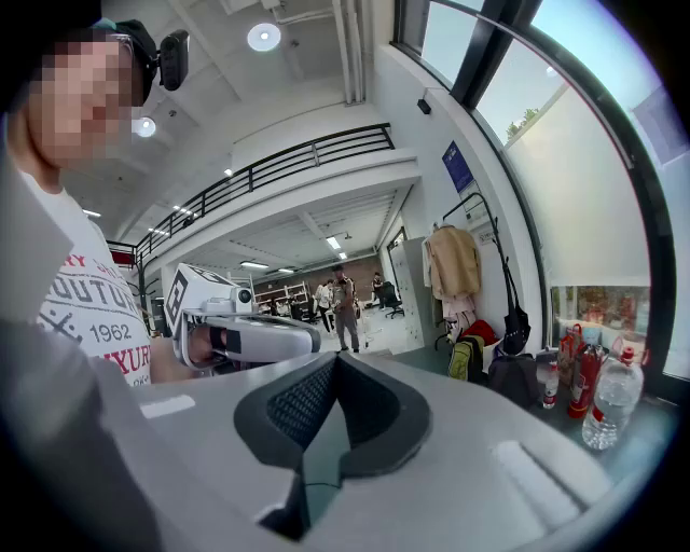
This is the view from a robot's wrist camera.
Prompt: Camera-to-point (383, 223) range, in metres? Roughly is fine. Leave out the unit.
Response: 4.7

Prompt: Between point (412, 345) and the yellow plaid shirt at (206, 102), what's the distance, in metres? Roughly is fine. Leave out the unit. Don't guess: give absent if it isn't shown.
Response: absent

Prompt: i need the depth for point (366, 288)
(in metres) Roughly is fine. Leave out the unit.
Response: 6.3

Prompt: Find the hall and give the pixel. Don't guess: give absent if it isn't shown.
Response: (343, 307)

